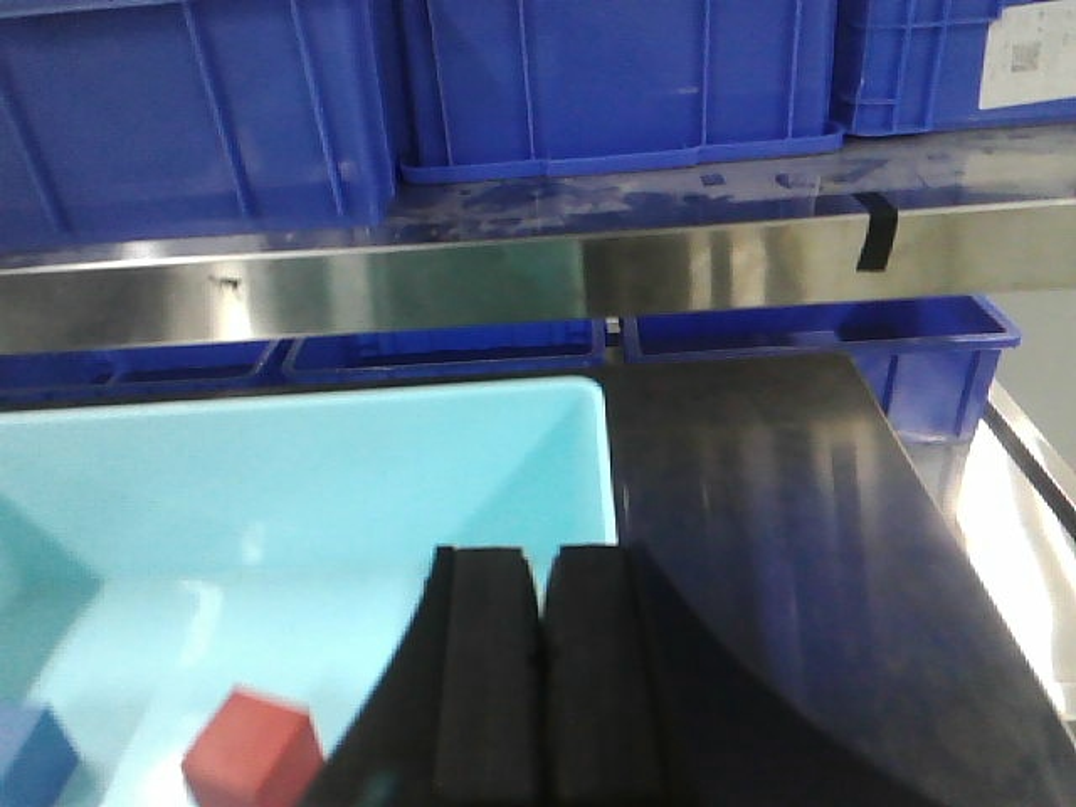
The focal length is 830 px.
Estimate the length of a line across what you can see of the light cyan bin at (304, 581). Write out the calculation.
Real size ≈ 14.2 cm
Edge pixels: (293, 395), (314, 722)
Size in the image = √((314 - 293)² + (722 - 395)²) = 328 px
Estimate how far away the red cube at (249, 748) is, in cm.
29.6
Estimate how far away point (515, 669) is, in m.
0.088
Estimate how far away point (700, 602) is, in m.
0.397
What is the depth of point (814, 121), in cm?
68.7
